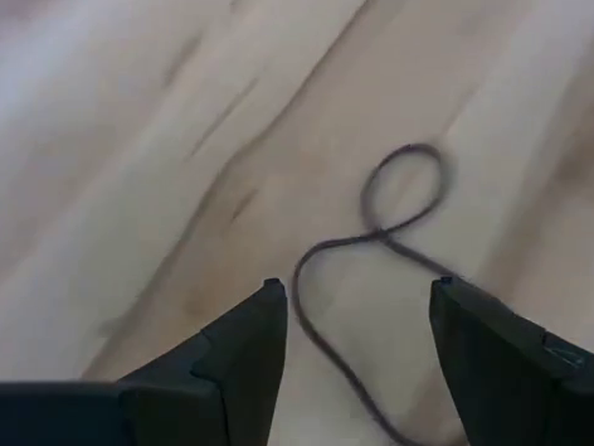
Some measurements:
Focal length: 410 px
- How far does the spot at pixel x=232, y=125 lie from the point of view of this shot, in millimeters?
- About 146 millimeters
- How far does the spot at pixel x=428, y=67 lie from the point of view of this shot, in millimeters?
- About 158 millimeters
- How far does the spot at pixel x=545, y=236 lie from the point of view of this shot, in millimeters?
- About 153 millimeters
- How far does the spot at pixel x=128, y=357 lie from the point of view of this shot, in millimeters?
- About 131 millimeters
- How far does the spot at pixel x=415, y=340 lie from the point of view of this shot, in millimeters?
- About 142 millimeters
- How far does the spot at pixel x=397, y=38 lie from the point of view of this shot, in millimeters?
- About 158 millimeters
